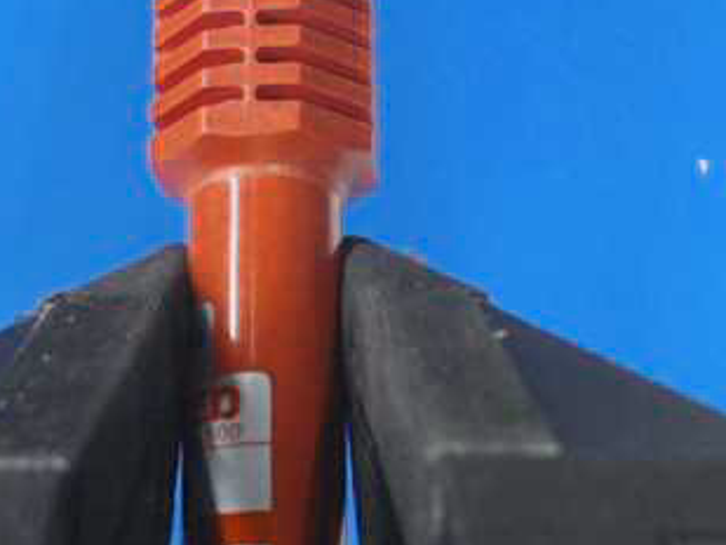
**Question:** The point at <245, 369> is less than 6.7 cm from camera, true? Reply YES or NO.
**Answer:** NO

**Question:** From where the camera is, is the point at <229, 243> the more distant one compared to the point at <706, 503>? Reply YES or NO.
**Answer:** YES

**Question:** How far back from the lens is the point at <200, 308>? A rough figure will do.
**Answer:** 15 cm

